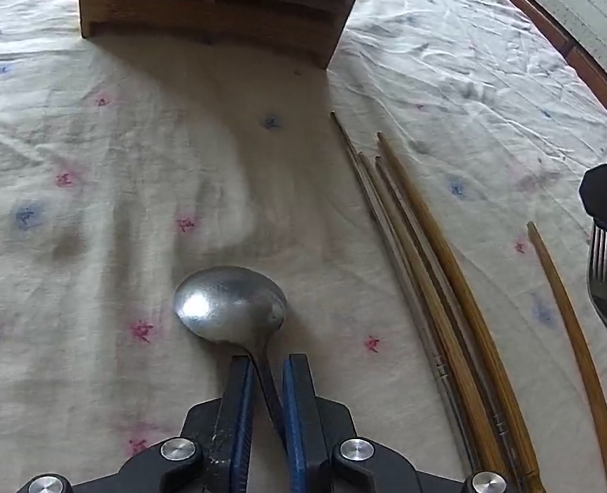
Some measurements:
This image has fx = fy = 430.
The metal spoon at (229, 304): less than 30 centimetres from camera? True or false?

true

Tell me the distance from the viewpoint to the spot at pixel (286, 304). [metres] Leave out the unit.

0.14

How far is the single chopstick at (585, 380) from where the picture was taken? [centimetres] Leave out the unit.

17

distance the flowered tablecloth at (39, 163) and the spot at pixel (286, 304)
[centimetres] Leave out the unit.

11

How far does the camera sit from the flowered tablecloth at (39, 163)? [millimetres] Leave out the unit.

141

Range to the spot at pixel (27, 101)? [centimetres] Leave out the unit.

15

